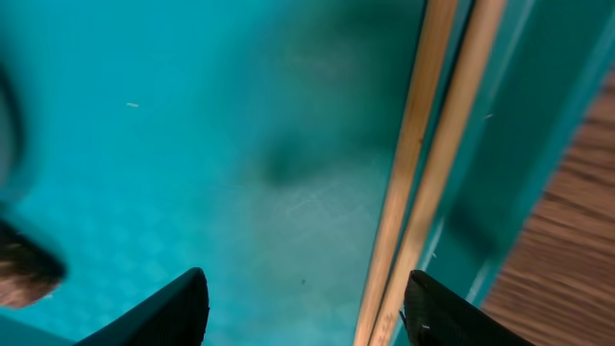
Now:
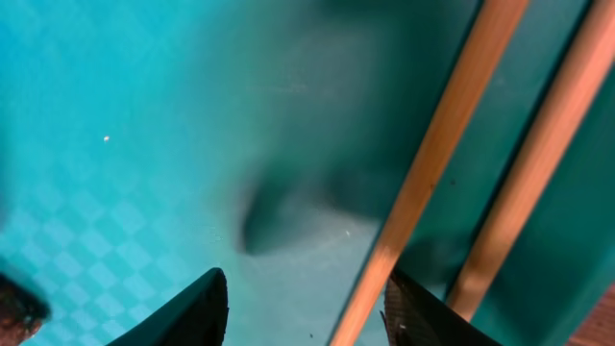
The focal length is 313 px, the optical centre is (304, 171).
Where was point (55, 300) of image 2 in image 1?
[74, 259]
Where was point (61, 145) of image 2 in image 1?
[92, 110]
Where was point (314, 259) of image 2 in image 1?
[311, 210]
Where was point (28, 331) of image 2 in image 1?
[49, 285]
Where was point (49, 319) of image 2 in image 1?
[66, 279]
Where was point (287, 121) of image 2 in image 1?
[291, 86]
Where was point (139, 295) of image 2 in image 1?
[153, 250]
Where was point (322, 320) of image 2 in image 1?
[317, 269]
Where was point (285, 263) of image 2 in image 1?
[286, 216]
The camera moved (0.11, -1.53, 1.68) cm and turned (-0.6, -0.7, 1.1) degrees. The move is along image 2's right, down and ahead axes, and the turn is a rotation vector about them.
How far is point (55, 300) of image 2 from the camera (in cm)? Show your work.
Same point in image 1: (74, 259)
Lens distortion: small
Without the rotation = (74, 259) rotated by (0.6, 0.7, -1.1) degrees = (82, 259)
Shift in y = 259 - 300 = -41 px
Pixels from centre = 259 - 171 = 88 px
Depth = (focal length * move down - pixels from centre * move ahead) / shift = (313 * (-1.53) - 88 * 1.68) / (-41) = (-478.89 - 147.84) / (-41) = -626.73 / (-41) = 15.3 cm
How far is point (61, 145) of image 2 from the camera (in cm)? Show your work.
Same point in image 1: (92, 110)
Lens distortion: small
Without the rotation = (92, 110) rotated by (0.6, 0.7, -1.1) degrees = (96, 111)
Shift in x = 96 - 61 = 35 px
Pixels from centre = 96 - 304 = -208 px
Depth = (focal length * move right - pixels from centre * move ahead) / shift = (313 * 0.11 - (-208) * 1.68) / 35 = (34.43 - (-349.44)) / 35 = 383.87 / 35 = 11.0 cm
